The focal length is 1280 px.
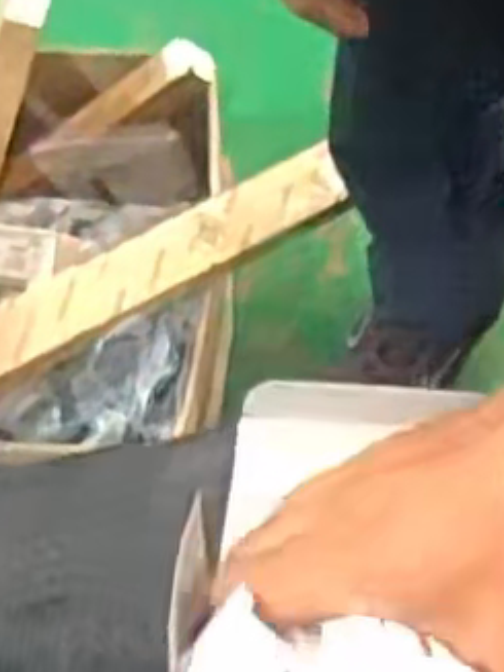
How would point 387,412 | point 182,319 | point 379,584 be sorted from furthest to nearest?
point 182,319, point 387,412, point 379,584

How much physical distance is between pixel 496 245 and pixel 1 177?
489mm

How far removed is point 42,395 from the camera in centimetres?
110.3

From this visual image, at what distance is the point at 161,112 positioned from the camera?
1211 mm

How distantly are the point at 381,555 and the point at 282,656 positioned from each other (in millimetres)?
46

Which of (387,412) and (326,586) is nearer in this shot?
(326,586)

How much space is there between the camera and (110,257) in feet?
3.529

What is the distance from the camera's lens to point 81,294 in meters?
1.049

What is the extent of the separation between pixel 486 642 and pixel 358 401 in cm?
14.0

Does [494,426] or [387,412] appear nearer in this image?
[494,426]

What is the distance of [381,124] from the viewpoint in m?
0.878

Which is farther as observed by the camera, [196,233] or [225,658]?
[196,233]

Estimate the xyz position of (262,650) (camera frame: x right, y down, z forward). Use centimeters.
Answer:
(0.3, 9.1, 38.6)

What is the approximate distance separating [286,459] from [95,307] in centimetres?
56.6

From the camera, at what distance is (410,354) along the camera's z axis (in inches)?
45.48

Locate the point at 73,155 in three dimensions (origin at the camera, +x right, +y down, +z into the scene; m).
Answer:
(-0.175, -0.177, 1.236)

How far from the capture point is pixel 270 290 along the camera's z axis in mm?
1325

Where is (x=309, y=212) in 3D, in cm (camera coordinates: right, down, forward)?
(5.0, -10.6, 110.1)

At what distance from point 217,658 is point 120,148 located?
0.897 metres

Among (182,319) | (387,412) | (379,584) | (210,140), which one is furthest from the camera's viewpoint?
(210,140)

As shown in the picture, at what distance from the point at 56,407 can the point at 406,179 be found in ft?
1.223

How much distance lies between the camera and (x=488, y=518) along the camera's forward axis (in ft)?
1.181

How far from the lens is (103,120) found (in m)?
1.219
